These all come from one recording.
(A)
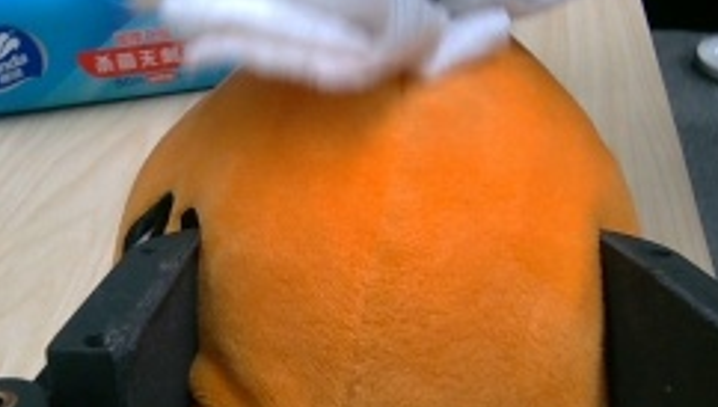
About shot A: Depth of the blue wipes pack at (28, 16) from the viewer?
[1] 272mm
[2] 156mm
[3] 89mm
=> 1
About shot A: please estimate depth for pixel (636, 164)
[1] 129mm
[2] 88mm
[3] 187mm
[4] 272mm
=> 4
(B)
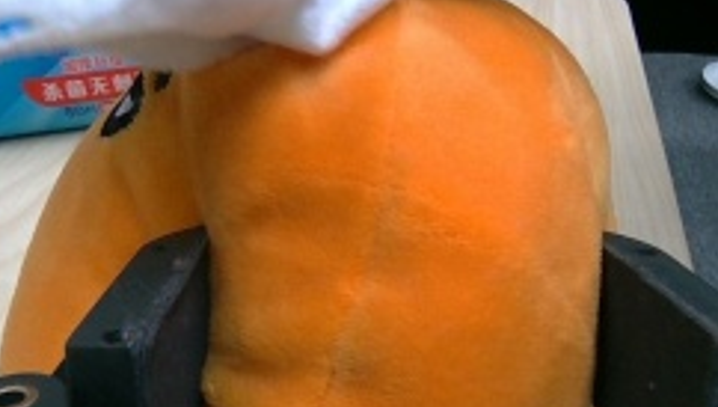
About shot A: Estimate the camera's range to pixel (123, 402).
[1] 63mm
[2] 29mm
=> 1
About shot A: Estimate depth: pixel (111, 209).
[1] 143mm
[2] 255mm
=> 2
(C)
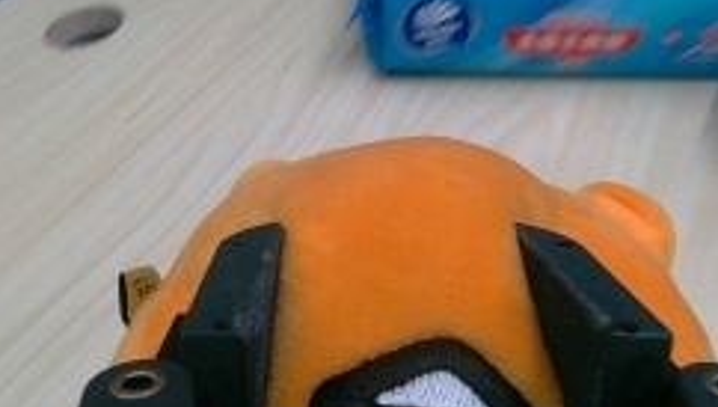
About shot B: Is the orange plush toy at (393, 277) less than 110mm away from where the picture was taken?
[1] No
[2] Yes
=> 2
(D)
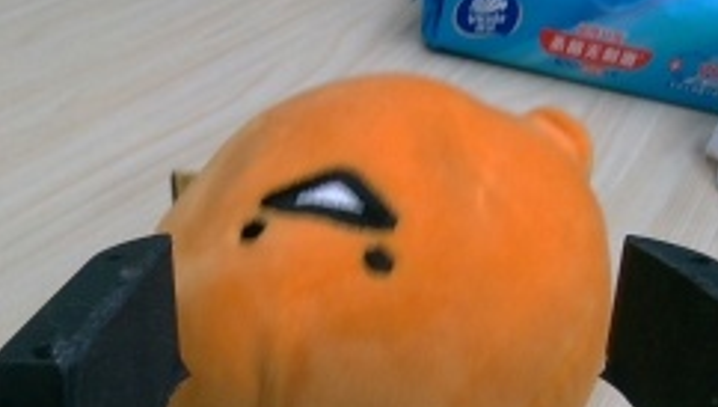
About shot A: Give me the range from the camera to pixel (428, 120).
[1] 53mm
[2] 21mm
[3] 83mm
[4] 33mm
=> 3
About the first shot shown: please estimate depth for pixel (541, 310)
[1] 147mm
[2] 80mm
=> 2
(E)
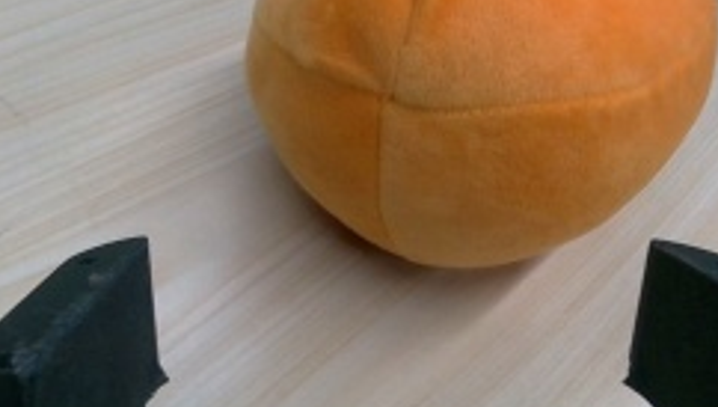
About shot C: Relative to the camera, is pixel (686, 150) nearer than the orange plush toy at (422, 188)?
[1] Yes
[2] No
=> 2
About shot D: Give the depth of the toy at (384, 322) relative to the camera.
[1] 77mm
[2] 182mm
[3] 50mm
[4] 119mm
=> 4
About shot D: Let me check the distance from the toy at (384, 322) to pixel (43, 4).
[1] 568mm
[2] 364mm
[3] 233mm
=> 2
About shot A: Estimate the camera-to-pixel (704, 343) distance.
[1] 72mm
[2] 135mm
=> 1
